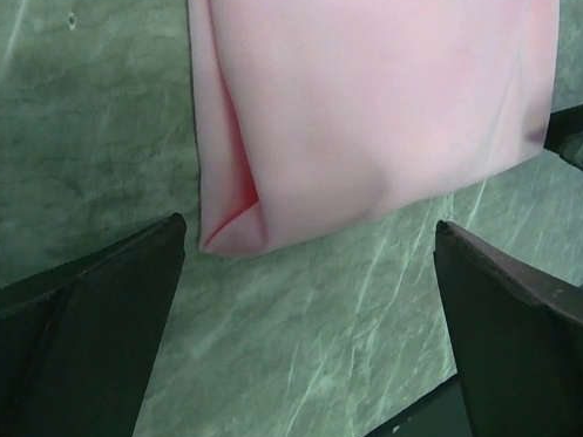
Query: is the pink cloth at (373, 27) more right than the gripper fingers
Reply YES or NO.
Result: YES
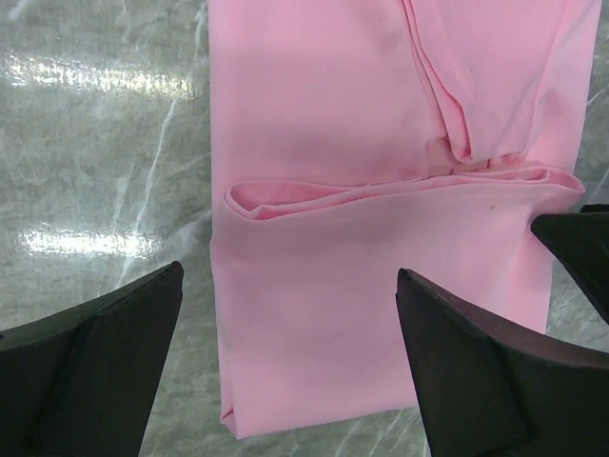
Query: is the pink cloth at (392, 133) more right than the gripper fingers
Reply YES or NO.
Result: YES
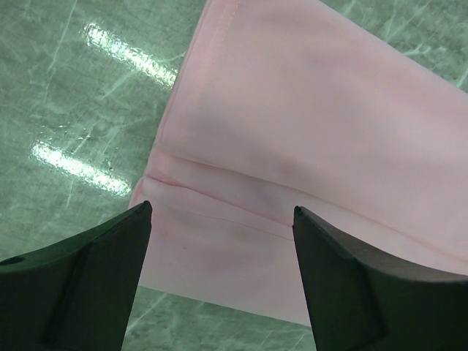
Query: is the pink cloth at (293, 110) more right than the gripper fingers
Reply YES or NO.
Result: YES
